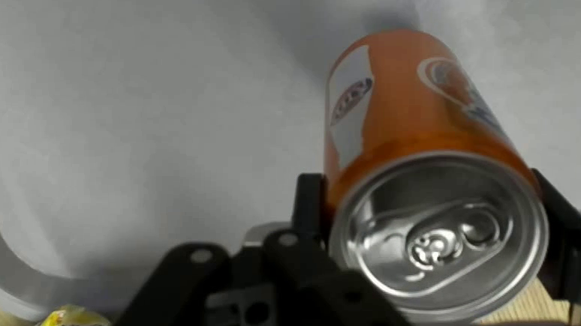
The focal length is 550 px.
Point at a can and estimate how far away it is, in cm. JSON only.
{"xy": [434, 204], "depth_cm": 13.9}
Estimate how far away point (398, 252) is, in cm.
14.3
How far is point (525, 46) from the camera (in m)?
0.256
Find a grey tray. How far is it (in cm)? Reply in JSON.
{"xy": [97, 26], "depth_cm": 24.5}
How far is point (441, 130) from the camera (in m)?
0.139
